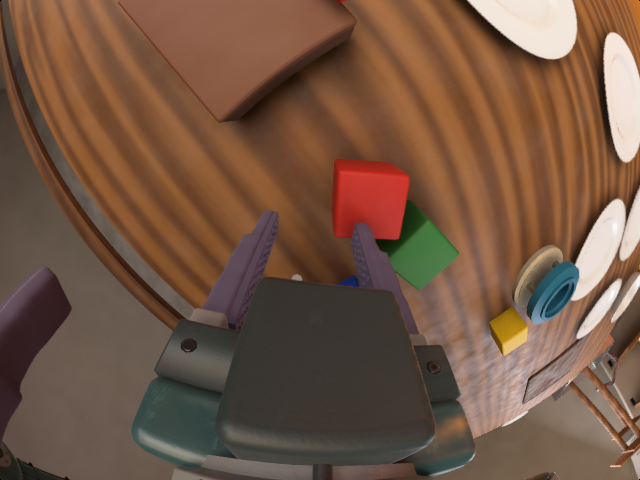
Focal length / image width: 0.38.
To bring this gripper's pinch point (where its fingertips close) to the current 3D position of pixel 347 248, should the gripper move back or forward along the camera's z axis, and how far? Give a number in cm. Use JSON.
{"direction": "forward", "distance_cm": 6.6}

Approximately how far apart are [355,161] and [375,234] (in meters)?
0.06

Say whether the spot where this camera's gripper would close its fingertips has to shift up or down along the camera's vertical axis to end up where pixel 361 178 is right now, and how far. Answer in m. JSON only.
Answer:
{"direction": "up", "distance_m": 0.031}

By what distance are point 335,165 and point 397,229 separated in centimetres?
6.6

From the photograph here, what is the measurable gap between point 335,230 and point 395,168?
0.213 ft

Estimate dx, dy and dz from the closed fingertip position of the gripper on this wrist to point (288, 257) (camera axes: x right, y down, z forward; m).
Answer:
(-0.029, 0.026, 0.071)

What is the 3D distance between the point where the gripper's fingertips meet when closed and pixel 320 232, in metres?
0.06

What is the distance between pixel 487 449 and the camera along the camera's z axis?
1.35m

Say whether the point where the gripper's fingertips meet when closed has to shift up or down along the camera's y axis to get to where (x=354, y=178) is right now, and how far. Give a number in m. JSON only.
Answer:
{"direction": "up", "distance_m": 0.031}

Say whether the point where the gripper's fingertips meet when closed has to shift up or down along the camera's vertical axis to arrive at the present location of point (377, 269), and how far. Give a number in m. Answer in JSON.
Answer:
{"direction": "down", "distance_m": 0.023}

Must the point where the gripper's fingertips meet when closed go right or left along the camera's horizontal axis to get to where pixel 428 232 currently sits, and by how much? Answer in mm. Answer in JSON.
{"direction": "right", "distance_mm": 85}

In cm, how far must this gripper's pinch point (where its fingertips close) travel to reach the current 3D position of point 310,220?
5.3

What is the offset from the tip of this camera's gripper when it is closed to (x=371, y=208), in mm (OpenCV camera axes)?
(38, -13, -7)

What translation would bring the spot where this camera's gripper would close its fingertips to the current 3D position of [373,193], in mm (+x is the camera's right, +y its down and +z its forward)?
(39, -22, -12)

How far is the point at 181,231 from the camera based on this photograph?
8.88 inches

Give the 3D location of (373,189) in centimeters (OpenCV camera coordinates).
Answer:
(3.6, -3.4, 15.5)

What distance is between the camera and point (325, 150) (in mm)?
190

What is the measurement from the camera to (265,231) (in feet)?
0.44

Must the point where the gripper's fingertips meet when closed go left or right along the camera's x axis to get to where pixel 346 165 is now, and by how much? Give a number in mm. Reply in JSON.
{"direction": "right", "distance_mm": 22}

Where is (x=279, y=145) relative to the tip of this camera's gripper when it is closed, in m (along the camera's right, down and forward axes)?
(-0.031, -0.070, 0.019)
